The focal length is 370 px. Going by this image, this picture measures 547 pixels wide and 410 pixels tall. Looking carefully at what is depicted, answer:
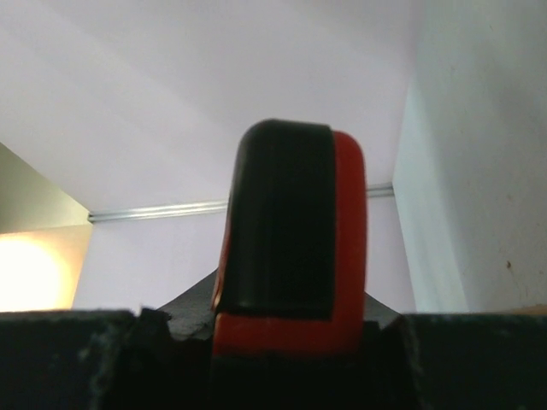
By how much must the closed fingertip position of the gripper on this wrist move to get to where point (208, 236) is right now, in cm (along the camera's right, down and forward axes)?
(-19.3, 7.4, 93.4)

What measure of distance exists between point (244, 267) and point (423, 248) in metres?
0.72

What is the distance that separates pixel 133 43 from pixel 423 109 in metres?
0.52

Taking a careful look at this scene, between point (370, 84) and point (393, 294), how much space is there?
20.23 inches

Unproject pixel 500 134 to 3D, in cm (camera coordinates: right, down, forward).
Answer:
(22.2, -6.9, 35.6)

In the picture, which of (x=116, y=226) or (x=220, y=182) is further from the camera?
(x=116, y=226)

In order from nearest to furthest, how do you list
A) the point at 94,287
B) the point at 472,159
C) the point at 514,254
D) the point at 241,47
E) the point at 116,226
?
the point at 514,254, the point at 472,159, the point at 241,47, the point at 94,287, the point at 116,226

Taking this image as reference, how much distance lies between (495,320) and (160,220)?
1.16 meters

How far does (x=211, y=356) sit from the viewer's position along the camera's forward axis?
0.211ft

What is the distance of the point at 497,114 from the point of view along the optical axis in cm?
35.7

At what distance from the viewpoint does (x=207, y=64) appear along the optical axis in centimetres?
68.0

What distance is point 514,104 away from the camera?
1.063 feet

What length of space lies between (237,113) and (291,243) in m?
0.76

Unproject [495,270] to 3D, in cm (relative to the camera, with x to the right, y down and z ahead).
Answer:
(24.0, 7.1, 39.3)

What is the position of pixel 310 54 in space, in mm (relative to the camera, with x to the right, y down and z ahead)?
(67, -271, 658)

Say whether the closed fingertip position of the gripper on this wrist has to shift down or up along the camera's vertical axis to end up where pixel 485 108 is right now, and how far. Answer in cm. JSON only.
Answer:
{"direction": "up", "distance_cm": 11.9}

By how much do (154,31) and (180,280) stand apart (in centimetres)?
65.0

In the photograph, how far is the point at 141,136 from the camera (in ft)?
2.80

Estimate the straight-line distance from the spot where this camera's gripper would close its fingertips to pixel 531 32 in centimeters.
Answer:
29.4

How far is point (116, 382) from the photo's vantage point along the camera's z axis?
0.04 metres

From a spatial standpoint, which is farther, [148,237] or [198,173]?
[148,237]

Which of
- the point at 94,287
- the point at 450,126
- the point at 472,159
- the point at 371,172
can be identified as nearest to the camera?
the point at 472,159

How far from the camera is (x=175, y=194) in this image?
3.514 ft

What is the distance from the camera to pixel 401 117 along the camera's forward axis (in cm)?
79.1

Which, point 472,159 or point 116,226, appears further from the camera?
point 116,226

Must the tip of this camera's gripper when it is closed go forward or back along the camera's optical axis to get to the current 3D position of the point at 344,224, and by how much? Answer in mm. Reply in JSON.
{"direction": "back", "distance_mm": 84}

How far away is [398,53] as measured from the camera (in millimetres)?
653
